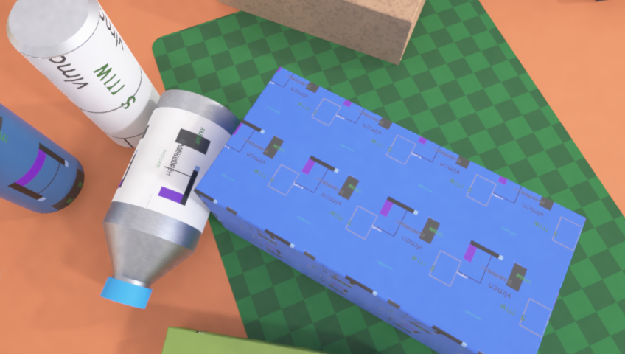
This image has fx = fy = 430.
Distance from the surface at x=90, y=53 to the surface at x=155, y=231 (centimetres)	11
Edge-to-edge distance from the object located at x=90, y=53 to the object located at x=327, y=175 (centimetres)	9
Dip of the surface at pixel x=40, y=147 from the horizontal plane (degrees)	90
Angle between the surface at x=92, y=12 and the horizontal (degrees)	44
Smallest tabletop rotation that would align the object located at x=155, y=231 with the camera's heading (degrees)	17
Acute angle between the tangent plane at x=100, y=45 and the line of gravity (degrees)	0
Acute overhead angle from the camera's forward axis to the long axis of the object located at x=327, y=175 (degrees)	60
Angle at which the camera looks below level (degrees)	70
